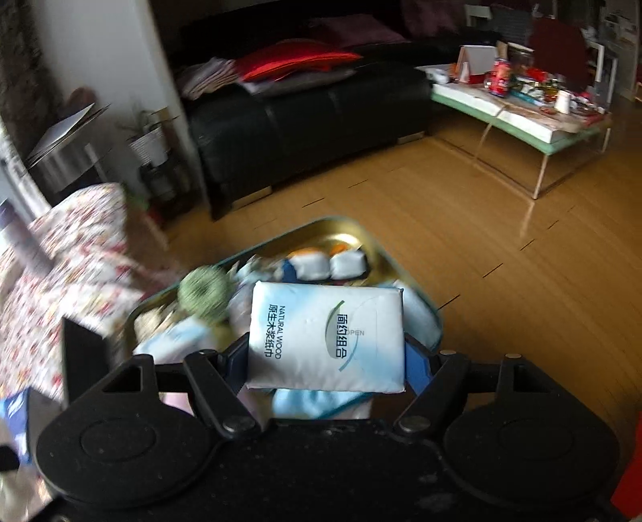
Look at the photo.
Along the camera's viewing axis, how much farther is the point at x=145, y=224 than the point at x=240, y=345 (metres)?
0.477 meters.

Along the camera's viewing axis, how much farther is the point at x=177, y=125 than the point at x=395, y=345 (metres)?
0.872 meters.

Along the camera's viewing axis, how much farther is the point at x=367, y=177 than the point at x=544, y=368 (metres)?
0.565 meters.

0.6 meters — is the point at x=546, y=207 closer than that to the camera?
No.

